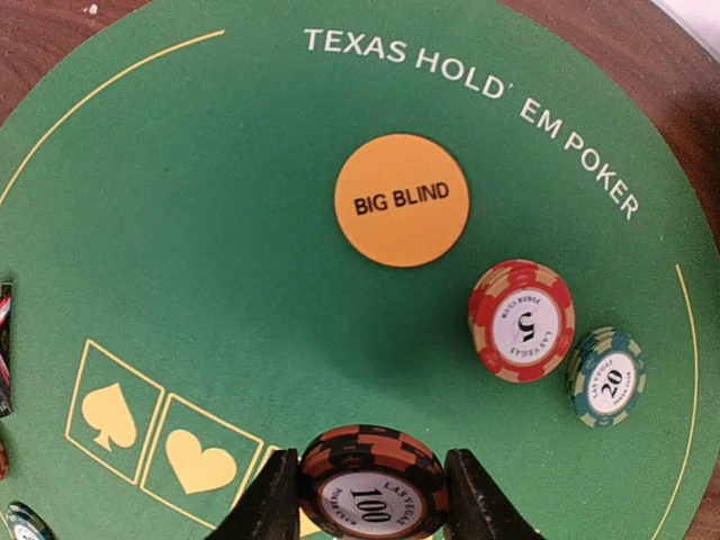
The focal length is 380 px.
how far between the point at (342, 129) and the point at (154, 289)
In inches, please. 3.8 in
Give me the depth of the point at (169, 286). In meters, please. 0.134 m
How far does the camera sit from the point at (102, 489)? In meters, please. 0.130 m
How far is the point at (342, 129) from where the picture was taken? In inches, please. 5.4 in
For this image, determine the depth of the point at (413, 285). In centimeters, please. 13.8 cm
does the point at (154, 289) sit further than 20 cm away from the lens no
